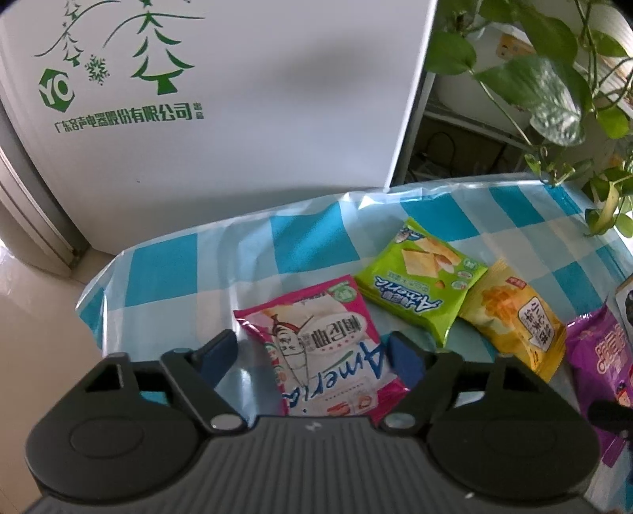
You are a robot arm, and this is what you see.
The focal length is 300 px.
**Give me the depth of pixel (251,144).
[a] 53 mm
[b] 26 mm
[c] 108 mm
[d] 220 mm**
d

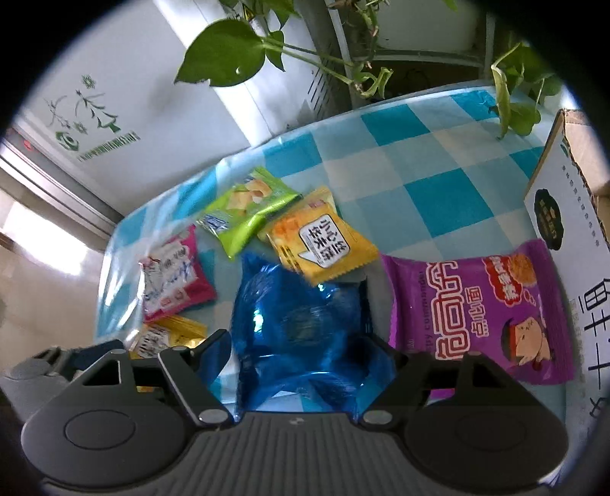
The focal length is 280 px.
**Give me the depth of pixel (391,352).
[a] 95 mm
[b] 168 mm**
a

